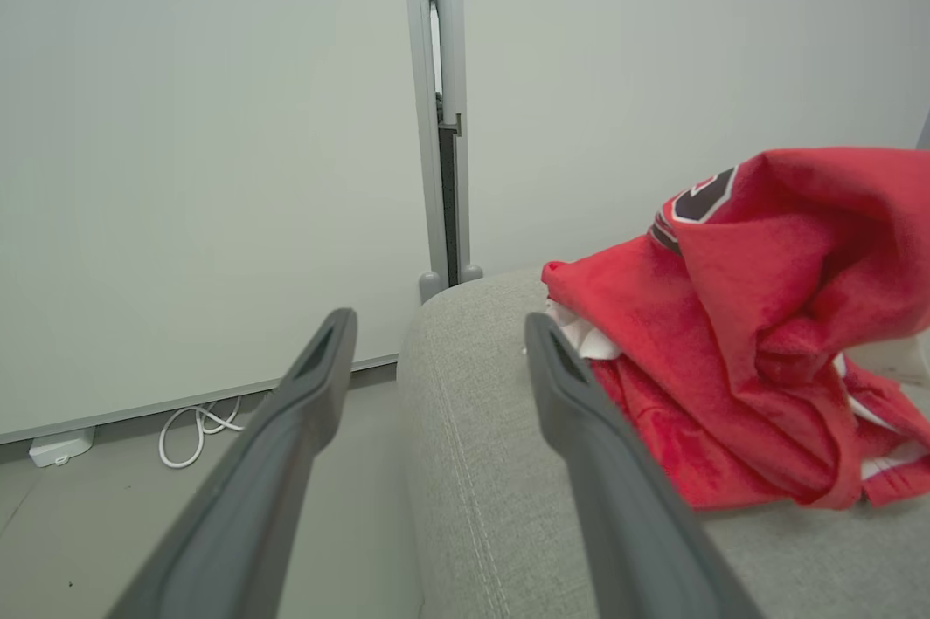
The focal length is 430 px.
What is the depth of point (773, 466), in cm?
18.6
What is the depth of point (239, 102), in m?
0.57
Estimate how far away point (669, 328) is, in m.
0.23
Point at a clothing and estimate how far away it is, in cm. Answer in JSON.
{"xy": [783, 271], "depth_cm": 17.8}
